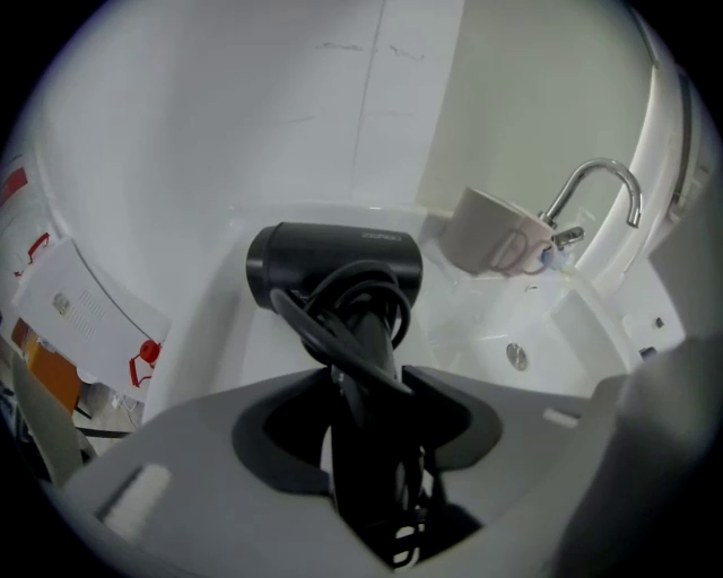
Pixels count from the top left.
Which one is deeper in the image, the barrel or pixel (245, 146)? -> Pixel (245, 146).
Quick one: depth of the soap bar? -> Not in this picture.
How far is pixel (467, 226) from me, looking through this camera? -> 184mm.
